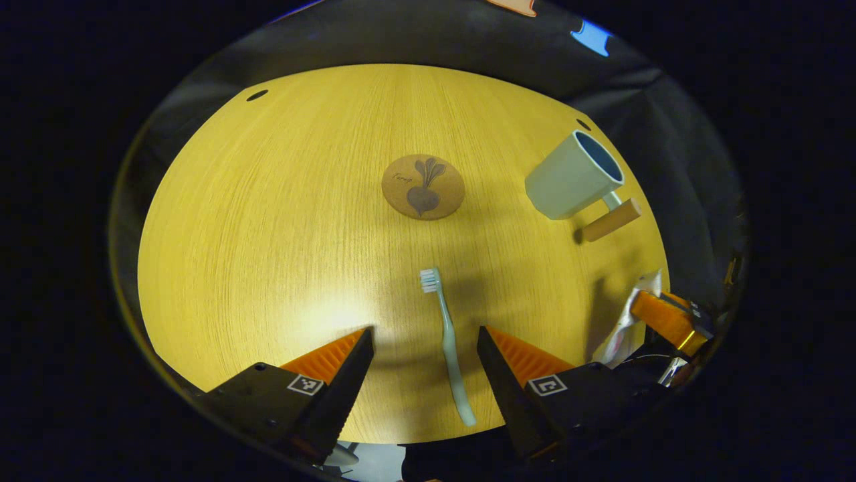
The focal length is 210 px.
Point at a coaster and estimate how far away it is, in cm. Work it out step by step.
Pixel: (423, 181)
Endpoints: (382, 179), (463, 194)
Apparent size = sqrt((463 - 382)^2 + (194 - 179)^2) = 82 px
Real size: about 8.2 cm
Distance from the camera = focal length * real size / apparent size = 210 * 8.2 / 82 = 21.0 cm
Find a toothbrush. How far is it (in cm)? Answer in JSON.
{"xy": [429, 275], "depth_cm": 17.3}
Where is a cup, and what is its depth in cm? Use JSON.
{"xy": [578, 178], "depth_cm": 15.5}
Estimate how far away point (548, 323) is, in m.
0.179
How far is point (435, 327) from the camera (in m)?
0.160
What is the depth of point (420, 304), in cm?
16.5
